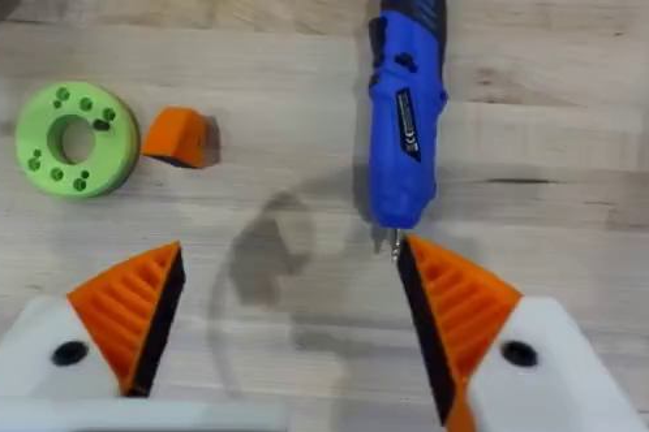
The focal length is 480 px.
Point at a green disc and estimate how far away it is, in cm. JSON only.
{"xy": [71, 102], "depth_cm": 35.6}
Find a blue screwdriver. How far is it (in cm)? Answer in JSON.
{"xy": [409, 96], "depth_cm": 32.5}
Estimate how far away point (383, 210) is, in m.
0.332
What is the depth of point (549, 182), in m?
0.364
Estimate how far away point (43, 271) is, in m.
0.383
